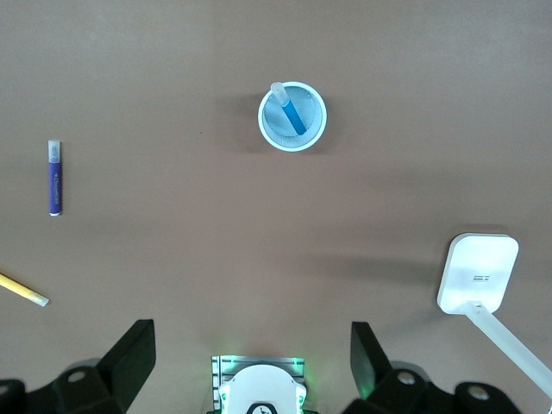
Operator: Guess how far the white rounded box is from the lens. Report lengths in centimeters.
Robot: 61
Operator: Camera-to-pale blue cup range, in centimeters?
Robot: 53
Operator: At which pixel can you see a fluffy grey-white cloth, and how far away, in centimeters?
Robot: Fluffy grey-white cloth not visible.
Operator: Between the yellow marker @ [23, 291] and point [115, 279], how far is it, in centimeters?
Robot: 18
